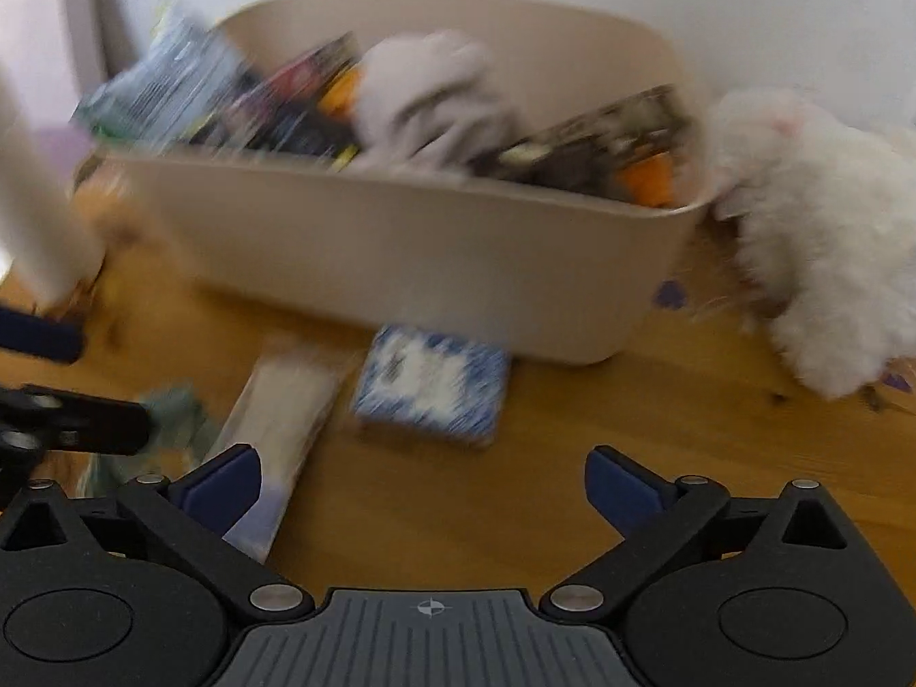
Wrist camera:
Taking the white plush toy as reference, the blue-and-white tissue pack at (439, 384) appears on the left side in the photo.
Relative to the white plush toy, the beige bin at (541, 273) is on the left in the image.
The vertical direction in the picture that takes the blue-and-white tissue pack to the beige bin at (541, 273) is up.
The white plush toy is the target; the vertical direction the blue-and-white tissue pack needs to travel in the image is up.
